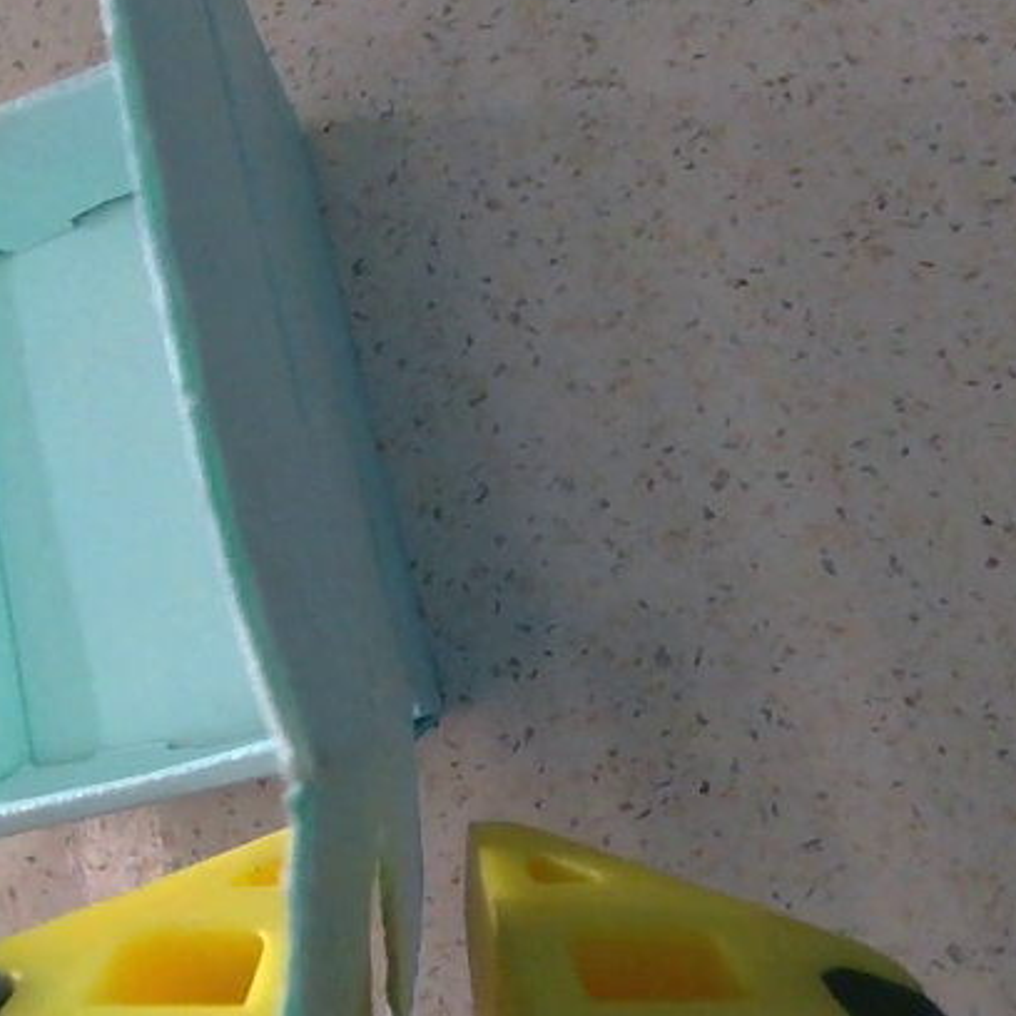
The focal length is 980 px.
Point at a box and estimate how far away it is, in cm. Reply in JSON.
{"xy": [145, 554], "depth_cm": 23.5}
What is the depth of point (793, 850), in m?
0.20
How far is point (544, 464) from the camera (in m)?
0.22
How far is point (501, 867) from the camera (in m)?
0.08
